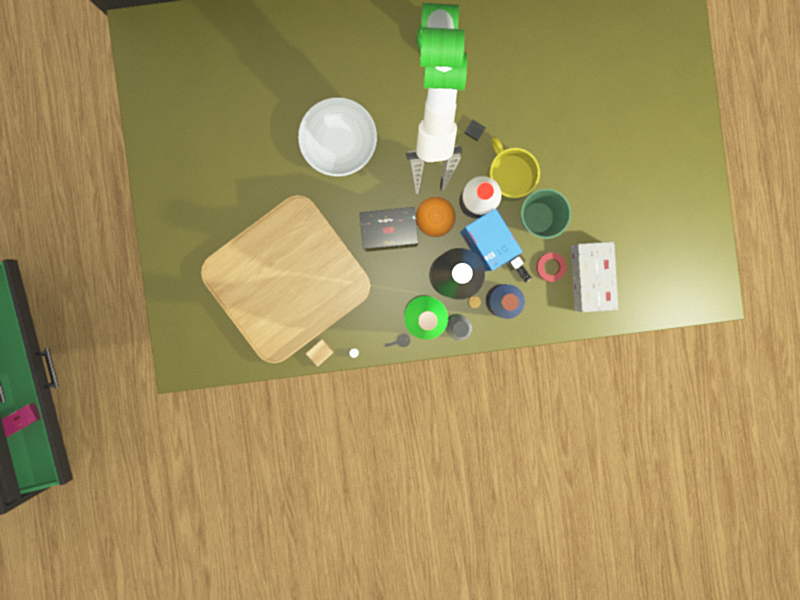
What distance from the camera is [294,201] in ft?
5.742

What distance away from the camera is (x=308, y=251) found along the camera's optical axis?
1.752 m

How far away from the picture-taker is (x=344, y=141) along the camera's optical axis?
1.747 m

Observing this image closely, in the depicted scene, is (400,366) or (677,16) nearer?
(677,16)

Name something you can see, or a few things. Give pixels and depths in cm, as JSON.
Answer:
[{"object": "bottle", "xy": [458, 327], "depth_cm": 162.4}, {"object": "bolt", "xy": [519, 267], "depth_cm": 173.3}]

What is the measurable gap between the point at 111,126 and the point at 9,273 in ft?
1.812

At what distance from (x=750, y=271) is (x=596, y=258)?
3.589ft

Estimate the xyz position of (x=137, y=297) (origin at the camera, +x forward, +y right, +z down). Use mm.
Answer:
(2572, -750, -7)

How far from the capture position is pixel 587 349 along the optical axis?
8.442 ft

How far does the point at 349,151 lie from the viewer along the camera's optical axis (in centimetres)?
174.7

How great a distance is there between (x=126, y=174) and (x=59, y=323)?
0.467 metres

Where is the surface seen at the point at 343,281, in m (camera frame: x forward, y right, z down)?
(1.753, -0.110, -0.036)

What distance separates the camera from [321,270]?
175.3 cm

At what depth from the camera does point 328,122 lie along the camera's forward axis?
1745 mm

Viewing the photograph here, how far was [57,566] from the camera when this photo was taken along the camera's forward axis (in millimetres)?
2588

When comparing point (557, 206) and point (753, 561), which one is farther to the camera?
point (753, 561)

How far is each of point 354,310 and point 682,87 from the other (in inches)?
30.36
